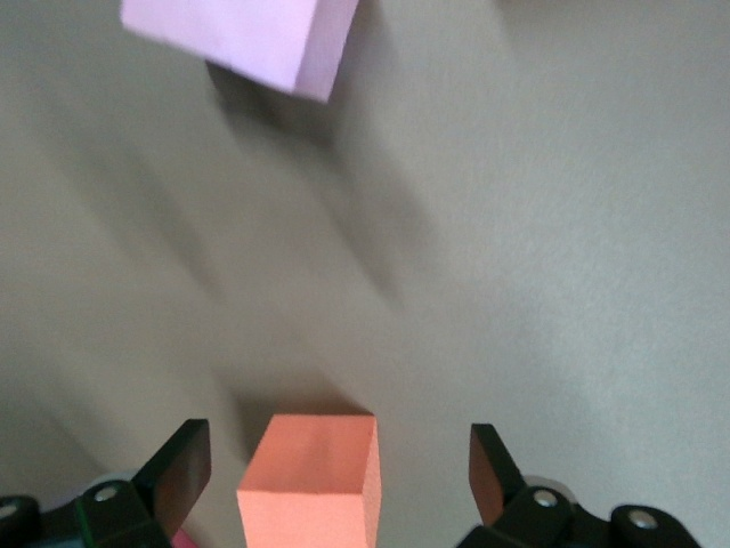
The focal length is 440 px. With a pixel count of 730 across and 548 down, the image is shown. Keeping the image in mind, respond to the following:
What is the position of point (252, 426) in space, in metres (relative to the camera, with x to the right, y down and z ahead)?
(-0.070, 0.089, 0.267)

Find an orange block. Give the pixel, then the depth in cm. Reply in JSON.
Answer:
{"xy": [310, 478], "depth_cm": 21.2}

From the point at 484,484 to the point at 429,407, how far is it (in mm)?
119

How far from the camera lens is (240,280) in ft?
0.776

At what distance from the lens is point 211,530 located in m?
0.299

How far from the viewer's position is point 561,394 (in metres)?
0.239

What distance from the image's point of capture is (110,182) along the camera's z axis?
22.6 centimetres

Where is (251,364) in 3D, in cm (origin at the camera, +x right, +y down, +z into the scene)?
(-6.7, 4.9, 25.3)

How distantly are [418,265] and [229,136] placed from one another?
11.1 centimetres

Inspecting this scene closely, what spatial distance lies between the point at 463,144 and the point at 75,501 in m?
0.188

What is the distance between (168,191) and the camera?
0.224 m

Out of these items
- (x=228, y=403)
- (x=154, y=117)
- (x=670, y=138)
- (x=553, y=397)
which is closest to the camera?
(x=670, y=138)

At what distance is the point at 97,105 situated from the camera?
0.214m

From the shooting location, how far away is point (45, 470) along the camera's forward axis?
11.64 inches

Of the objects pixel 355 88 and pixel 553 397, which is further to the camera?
pixel 553 397

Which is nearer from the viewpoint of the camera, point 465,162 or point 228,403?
point 465,162

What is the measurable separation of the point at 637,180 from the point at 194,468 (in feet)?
0.703

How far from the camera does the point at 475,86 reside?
194mm
